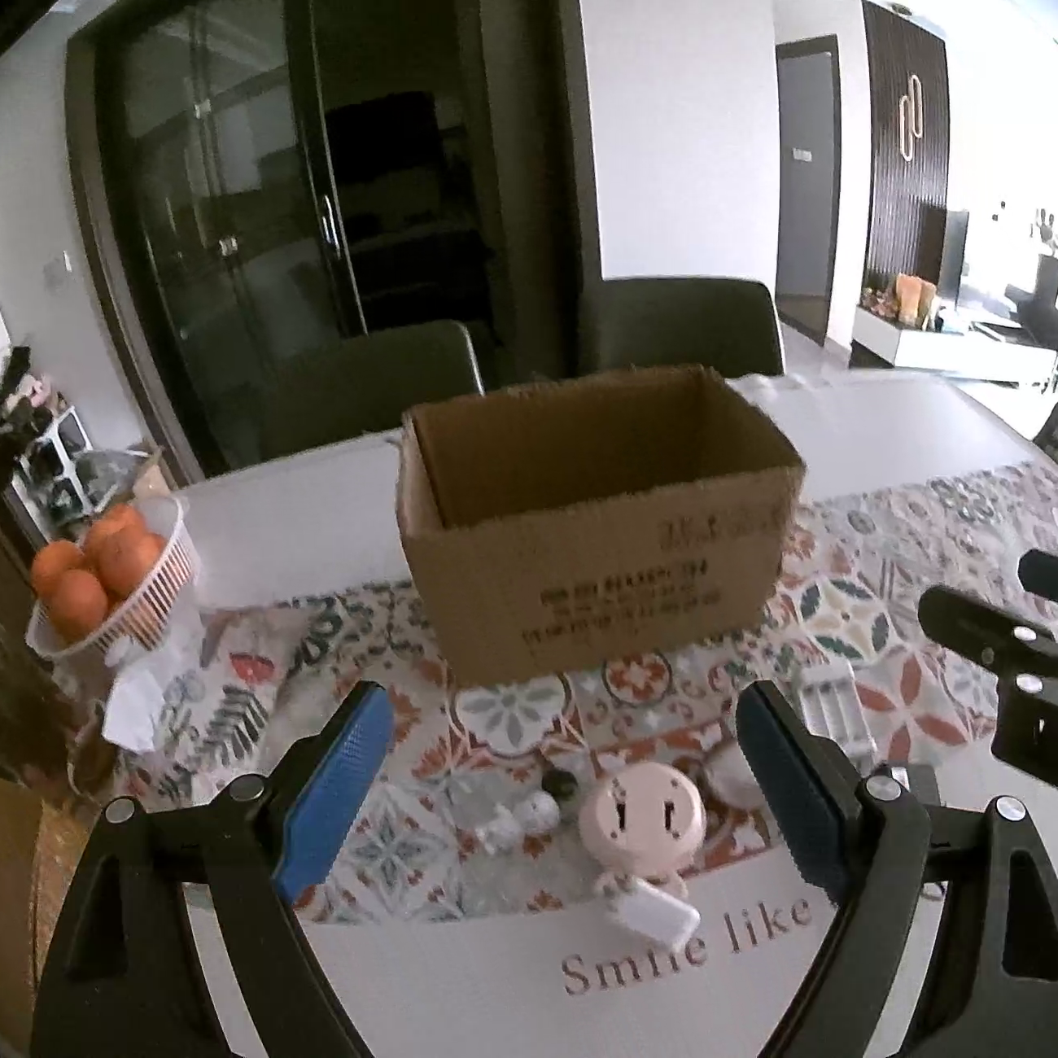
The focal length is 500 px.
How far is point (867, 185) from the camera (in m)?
1.717
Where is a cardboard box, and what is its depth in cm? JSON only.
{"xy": [580, 523], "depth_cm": 24.9}
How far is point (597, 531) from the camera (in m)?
0.254
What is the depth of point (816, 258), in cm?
266.8
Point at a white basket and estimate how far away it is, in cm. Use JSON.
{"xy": [142, 618], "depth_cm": 35.0}
